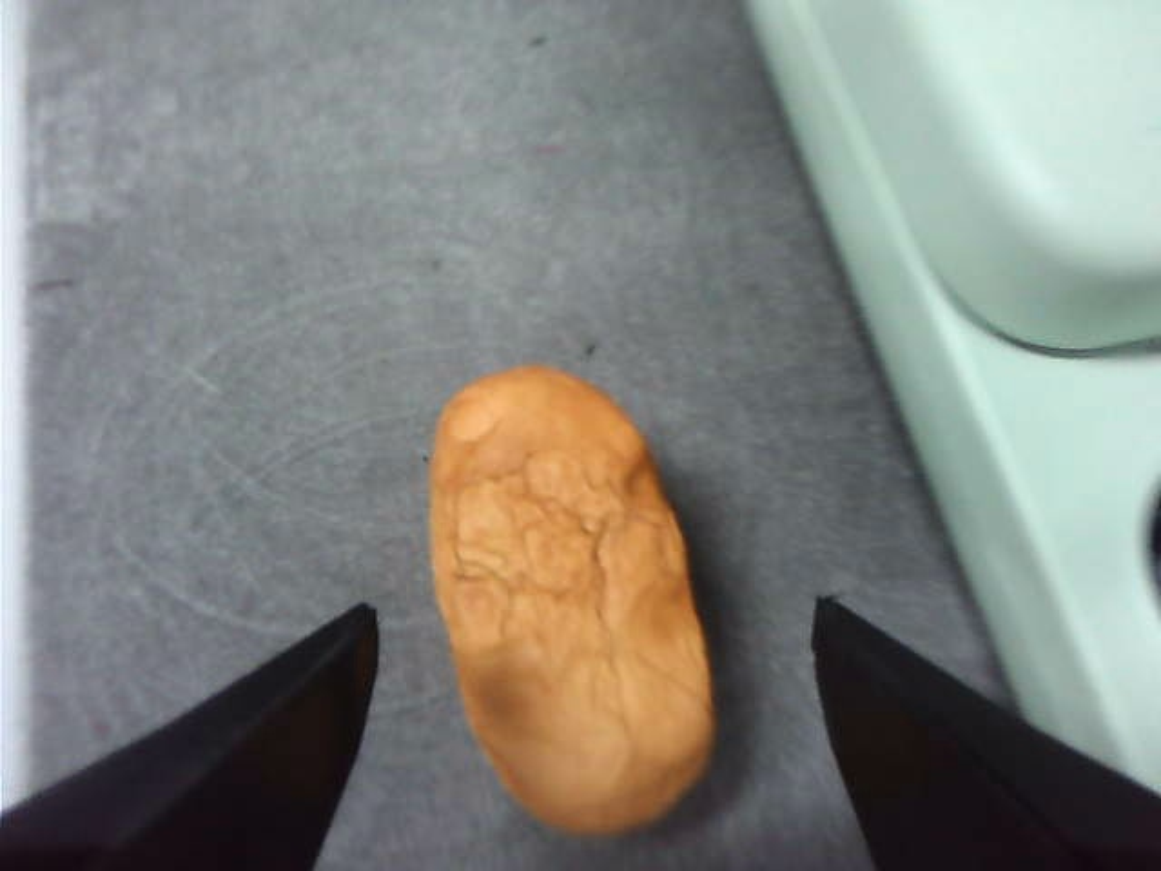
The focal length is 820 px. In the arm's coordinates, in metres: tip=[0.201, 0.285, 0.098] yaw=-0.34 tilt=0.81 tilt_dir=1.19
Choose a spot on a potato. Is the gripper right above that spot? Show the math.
Potato: at (566, 588)
Spot straight below the gripper: (593, 659)
Offset right in the picture ~ -0.006 m
Offset up in the picture ~ 0.013 m
Picture right, in the arm's axes = (cos(yaw), sin(yaw)) = (cos(-0.34), sin(-0.34)) = (0.943, -0.333)
Picture up, in the arm's axes = (-sin(yaw), cos(yaw)) = (0.333, 0.943)
Move = offset right * picture right + offset up * picture up = -0.006 * (0.943, -0.333) + 0.013 * (0.333, 0.943) = (-0.001, 0.014) m
New position = tip + move = (0.201, 0.285) + (-0.001, 0.014) = (0.200, 0.299) m
Distance to move = sqrt((-0.001)**2 + 0.014**2) = 0.014 m
Lined up (within 0.02 m)? 0.014 < 0.02, so yes
